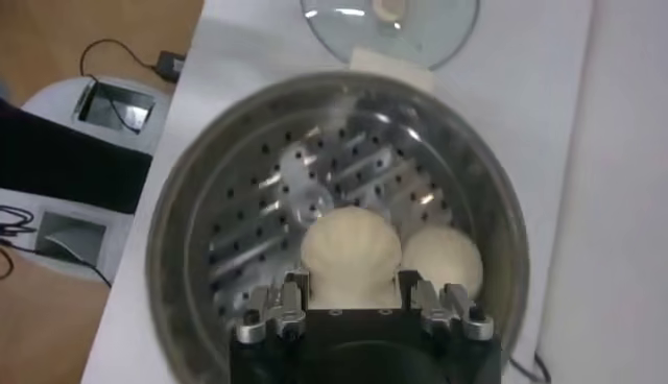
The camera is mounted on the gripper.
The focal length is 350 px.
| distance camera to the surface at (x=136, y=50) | 122.2 cm |
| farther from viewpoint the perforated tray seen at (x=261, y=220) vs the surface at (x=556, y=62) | the surface at (x=556, y=62) |
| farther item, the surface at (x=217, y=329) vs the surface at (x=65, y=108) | the surface at (x=65, y=108) |
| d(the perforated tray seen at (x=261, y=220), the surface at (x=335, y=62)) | 29.5 cm |
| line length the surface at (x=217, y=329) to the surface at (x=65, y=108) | 99.0 cm |
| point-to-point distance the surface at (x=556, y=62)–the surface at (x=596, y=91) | 7.6 cm |
